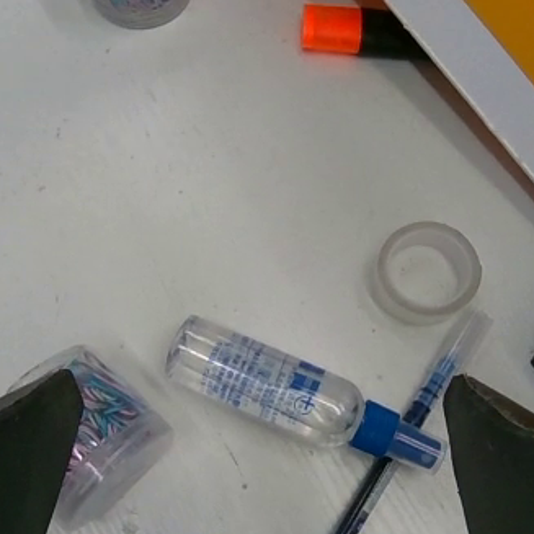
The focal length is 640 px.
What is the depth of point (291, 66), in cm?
35.8
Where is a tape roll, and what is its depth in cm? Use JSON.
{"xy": [425, 268], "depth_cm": 33.1}
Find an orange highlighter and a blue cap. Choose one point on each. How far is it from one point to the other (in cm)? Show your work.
Orange highlighter: pixel (350, 30), depth: about 35.0 cm
Blue cap: pixel (397, 436), depth: about 28.1 cm
Gap in the image plane: about 21.1 cm
Depth gap = 35.0 - 28.1 = 6.9 cm
Straight-line distance = sqrt(gap in the image plane^2 + depth gap^2) = sqrt(21.1^2 + 6.9^2) = 22.2 cm
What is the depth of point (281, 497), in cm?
29.8
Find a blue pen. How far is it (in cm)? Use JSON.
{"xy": [363, 505], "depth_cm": 29.2}
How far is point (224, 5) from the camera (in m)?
0.37
